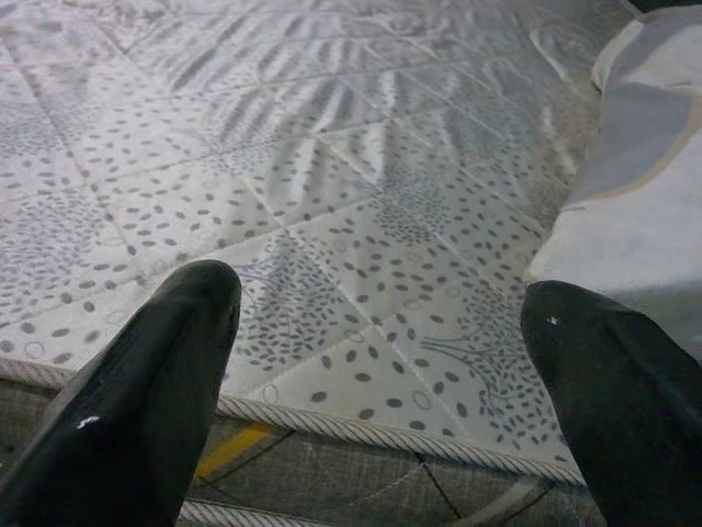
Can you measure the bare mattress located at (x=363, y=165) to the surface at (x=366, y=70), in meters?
0.207
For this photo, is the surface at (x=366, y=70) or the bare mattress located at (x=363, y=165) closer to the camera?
bare mattress located at (x=363, y=165)
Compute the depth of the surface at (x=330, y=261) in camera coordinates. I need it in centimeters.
30.8
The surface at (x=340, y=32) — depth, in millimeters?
616
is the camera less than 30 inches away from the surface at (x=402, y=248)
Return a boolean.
True
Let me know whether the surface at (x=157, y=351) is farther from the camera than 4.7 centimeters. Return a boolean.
True
